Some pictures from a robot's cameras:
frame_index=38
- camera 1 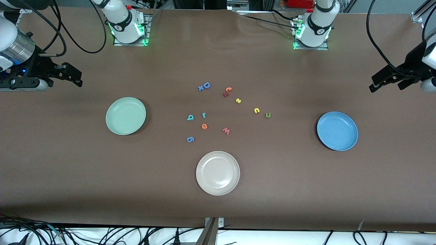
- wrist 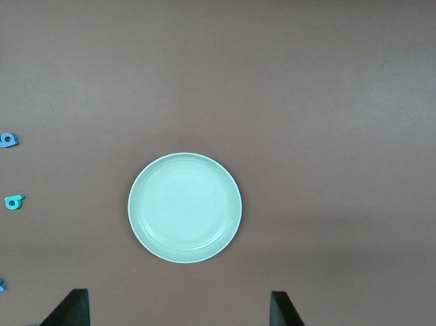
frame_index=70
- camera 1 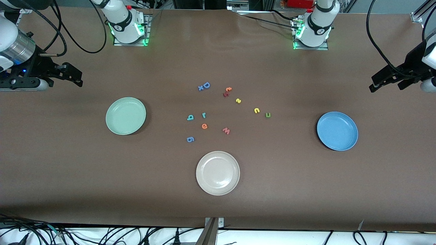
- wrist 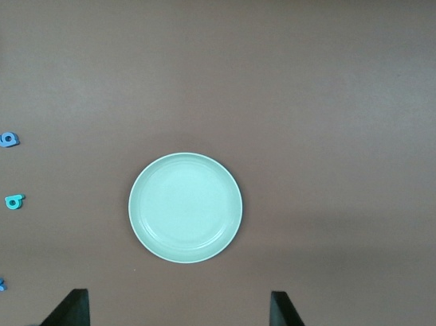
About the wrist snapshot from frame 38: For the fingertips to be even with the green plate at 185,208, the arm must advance 39.5 cm.
